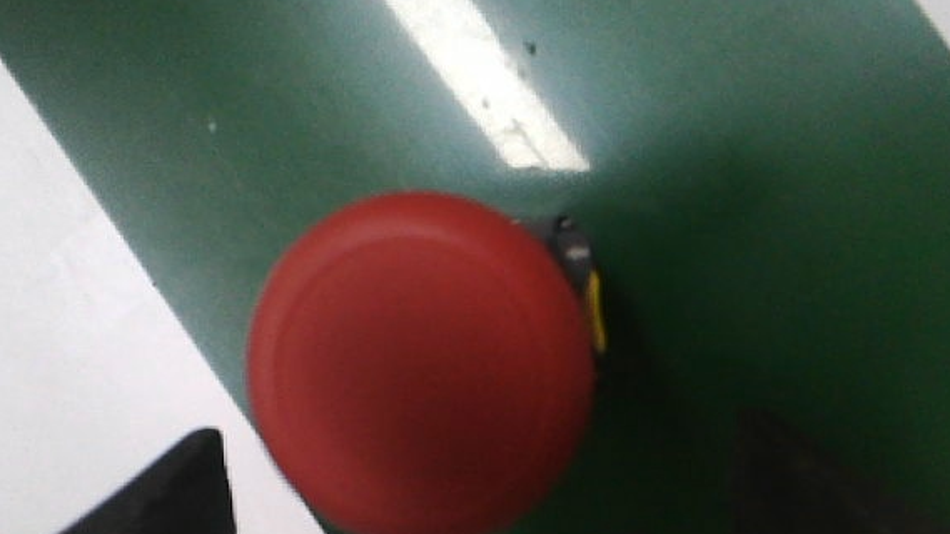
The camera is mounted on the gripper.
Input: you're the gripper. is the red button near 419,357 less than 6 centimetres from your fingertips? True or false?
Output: True
